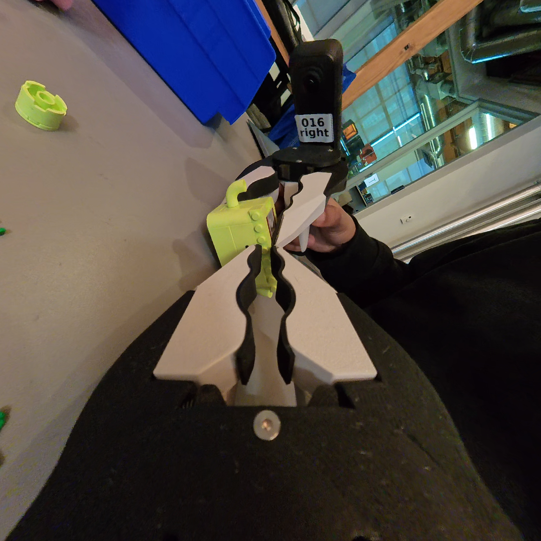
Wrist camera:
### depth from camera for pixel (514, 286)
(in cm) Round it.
20

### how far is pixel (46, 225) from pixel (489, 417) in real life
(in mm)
287

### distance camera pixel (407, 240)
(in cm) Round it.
289

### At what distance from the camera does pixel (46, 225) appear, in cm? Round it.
10

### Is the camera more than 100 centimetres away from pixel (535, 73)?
yes

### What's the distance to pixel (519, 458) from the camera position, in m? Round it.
0.14

